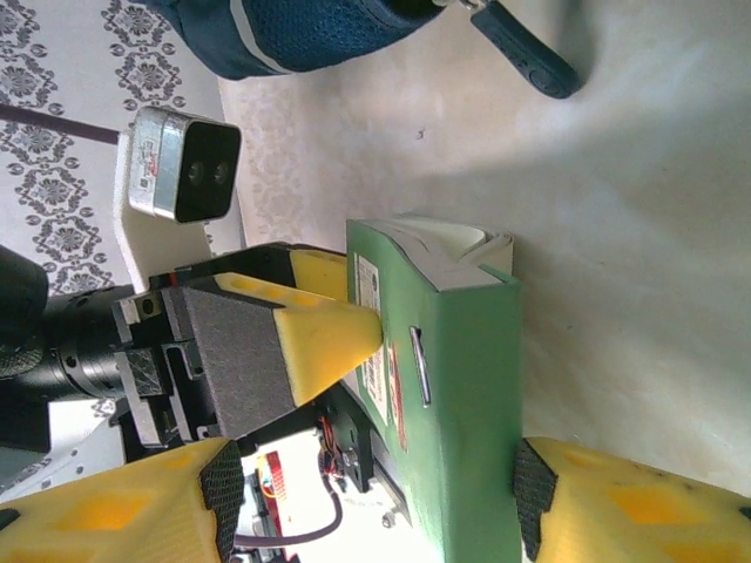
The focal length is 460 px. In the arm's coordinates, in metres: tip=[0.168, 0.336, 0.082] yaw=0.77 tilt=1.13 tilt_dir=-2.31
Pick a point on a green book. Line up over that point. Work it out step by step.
Green book: pixel (439, 392)
Where the gripper would land: (434, 439)
Offset right in the picture: about 0.001 m
Offset up in the picture: about 0.014 m
Picture right, in the arm's axes = (cos(yaw), sin(yaw)) = (cos(0.77), sin(0.77)) = (0.718, 0.696)
Picture up, in the arm's axes = (-sin(yaw), cos(yaw)) = (-0.696, 0.718)
Move = offset right * picture right + offset up * picture up = 0.001 * (0.718, 0.696) + 0.014 * (-0.696, 0.718) = (-0.009, 0.011) m
Goal = tip + move = (0.168, 0.336) + (-0.009, 0.011) = (0.159, 0.347) m
Length of the move = sqrt((-0.009)^2 + 0.011^2) = 0.014 m
Lined up before the move (within 0.02 m)? 0.014 < 0.02, so yes
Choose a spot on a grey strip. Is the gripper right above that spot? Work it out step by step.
Grey strip: pixel (254, 49)
Where the gripper would land: (434, 439)
Offset right in the picture: about -0.142 m
Offset up in the picture: about 0.071 m
Picture right, in the arm's axes = (cos(yaw), sin(yaw)) = (cos(0.77), sin(0.77)) = (0.718, 0.696)
Picture up, in the arm's axes = (-sin(yaw), cos(yaw)) = (-0.696, 0.718)
Move = offset right * picture right + offset up * picture up = -0.142 * (0.718, 0.696) + 0.071 * (-0.696, 0.718) = (-0.151, -0.048) m
Goal = tip + move = (0.168, 0.336) + (-0.151, -0.048) = (0.017, 0.288) m
Length of the move = sqrt((-0.151)^2 + (-0.048)^2) = 0.158 m
Lined up (within 0.02 m)? 0.158 >= 0.02, so no
